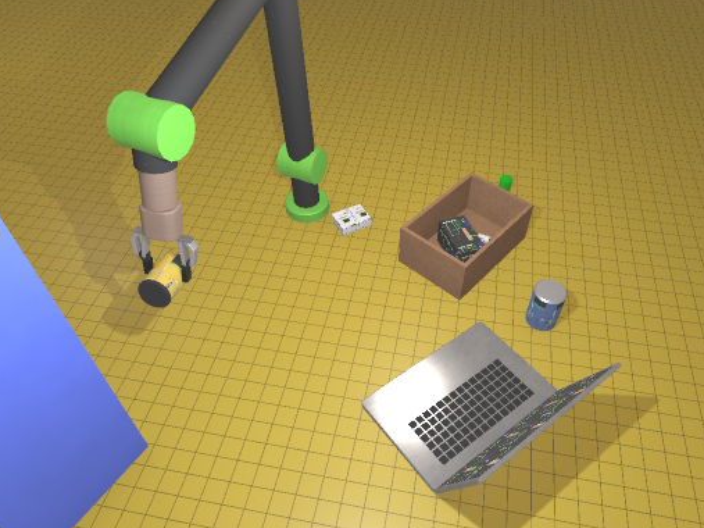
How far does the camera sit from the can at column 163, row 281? ~1.09m.
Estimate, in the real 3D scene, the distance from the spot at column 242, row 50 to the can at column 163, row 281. ~1.50m.
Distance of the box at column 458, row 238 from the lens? ~1.45m.
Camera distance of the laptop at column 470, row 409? ~1.19m.
